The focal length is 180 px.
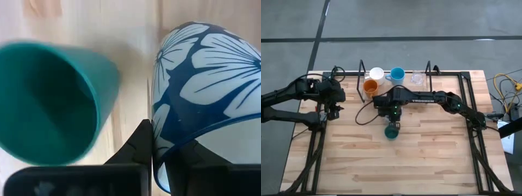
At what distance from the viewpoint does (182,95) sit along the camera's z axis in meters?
0.080

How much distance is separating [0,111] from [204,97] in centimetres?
12.5

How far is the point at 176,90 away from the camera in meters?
0.085

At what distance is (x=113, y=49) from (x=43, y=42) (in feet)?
0.262

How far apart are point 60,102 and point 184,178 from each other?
0.141 m

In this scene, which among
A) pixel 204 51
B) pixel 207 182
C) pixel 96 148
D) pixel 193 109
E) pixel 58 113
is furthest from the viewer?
pixel 96 148

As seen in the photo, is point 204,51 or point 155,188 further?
point 155,188

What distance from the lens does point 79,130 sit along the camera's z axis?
150 mm

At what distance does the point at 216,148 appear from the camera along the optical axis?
0.371 ft

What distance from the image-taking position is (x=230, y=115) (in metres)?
0.062

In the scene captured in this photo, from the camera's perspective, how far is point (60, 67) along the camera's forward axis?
167 millimetres

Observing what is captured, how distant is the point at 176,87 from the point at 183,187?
44 mm

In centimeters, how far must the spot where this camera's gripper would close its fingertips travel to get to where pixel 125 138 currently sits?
11.8

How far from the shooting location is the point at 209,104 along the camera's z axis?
6.9cm

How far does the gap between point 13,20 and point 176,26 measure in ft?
0.579

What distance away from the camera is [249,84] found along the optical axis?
7.0cm

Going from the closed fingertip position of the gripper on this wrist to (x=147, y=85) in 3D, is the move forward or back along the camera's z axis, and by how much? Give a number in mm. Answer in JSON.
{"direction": "forward", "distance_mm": 87}

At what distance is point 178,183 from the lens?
0.070m

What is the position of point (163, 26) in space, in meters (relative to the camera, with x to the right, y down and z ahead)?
(0.034, -0.071, 0.175)

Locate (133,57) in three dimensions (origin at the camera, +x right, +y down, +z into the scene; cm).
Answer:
(0.4, -4.3, 18.9)

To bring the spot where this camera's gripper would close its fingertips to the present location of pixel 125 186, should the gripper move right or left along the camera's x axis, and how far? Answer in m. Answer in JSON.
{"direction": "left", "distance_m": 0.020}

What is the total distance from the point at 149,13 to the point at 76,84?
0.108 metres

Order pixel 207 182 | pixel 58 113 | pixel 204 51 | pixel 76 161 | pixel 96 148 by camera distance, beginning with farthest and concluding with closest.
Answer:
pixel 96 148
pixel 58 113
pixel 76 161
pixel 204 51
pixel 207 182

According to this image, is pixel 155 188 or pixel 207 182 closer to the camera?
pixel 207 182

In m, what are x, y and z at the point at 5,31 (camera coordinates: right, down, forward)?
(-0.140, -0.074, 0.207)

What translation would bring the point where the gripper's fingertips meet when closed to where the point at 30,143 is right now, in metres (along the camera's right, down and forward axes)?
(-0.088, 0.013, 0.019)

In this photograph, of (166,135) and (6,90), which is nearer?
(166,135)
